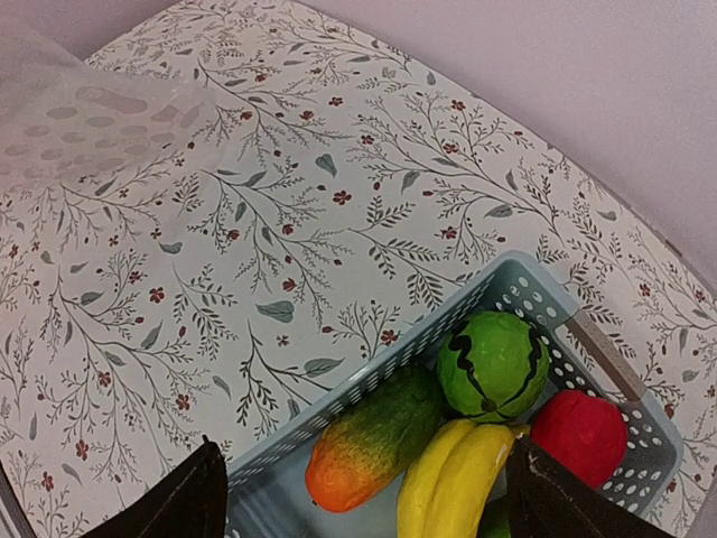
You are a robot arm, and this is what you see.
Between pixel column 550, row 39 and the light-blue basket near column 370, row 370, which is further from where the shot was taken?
pixel column 550, row 39
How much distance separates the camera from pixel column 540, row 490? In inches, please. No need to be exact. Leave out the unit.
3
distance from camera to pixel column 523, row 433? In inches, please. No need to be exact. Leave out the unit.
9
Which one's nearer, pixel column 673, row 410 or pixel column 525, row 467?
pixel column 525, row 467
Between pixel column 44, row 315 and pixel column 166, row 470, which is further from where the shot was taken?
pixel column 44, row 315
